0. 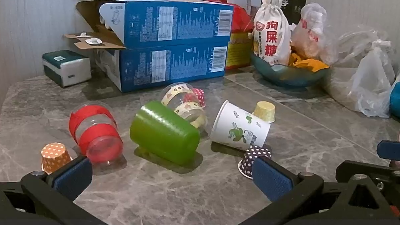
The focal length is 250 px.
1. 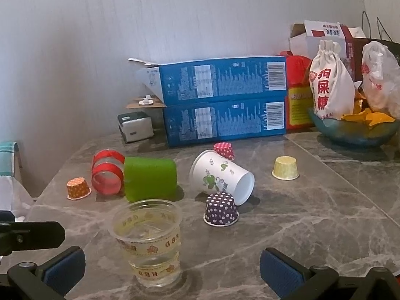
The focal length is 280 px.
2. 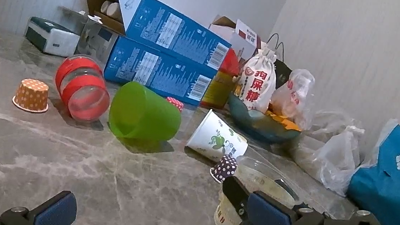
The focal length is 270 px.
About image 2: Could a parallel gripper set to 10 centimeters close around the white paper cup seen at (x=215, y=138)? yes
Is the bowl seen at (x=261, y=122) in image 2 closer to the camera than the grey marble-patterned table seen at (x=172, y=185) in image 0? no
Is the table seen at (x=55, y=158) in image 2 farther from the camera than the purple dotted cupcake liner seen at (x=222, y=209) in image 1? no
